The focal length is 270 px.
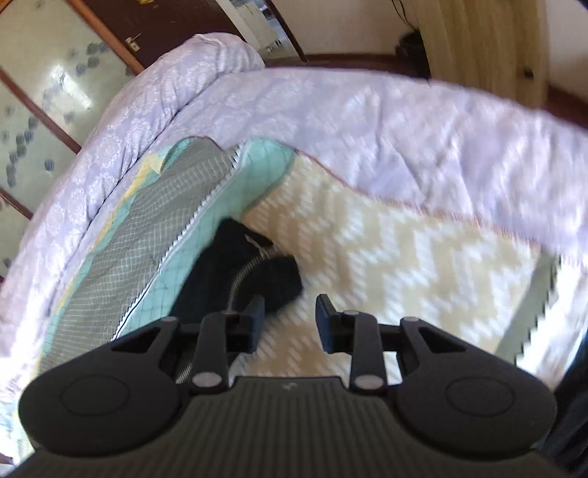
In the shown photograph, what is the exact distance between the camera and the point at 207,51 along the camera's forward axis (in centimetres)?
60.4

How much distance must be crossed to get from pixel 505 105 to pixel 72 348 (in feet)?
2.048

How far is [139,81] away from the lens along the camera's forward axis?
0.613 metres

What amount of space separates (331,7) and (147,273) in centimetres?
149.7

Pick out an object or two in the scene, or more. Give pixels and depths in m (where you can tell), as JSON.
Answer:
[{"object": "bedspread", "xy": [386, 257], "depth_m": 0.157}, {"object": "pants", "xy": [238, 272]}]

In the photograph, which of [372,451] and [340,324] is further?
[340,324]

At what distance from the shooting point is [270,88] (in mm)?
383

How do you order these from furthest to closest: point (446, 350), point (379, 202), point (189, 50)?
point (189, 50)
point (379, 202)
point (446, 350)

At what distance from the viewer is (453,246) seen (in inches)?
5.40

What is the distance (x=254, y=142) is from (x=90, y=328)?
334mm

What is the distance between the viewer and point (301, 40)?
1461 millimetres

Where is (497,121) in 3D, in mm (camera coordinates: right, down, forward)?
(171, -92, 159)

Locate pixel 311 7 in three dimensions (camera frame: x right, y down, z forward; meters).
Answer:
(0.141, -1.259, 1.127)

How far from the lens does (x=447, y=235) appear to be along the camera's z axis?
0.466 feet

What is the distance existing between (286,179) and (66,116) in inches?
75.14

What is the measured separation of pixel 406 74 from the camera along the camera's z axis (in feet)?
3.399

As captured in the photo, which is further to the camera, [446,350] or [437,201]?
[437,201]

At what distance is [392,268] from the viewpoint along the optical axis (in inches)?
5.95
